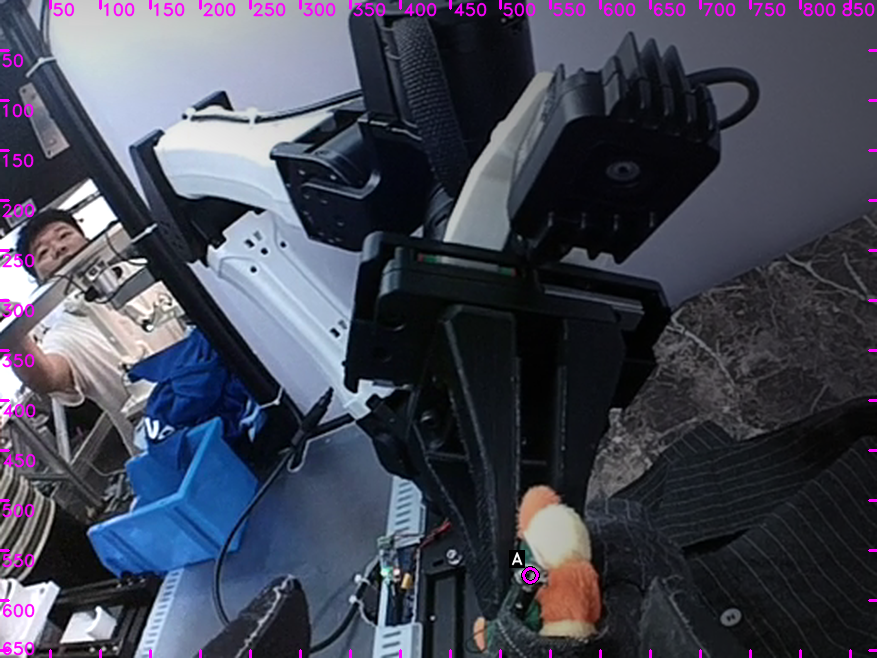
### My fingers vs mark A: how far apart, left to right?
right by 11 millimetres

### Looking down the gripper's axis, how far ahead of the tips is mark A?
about 18 millimetres

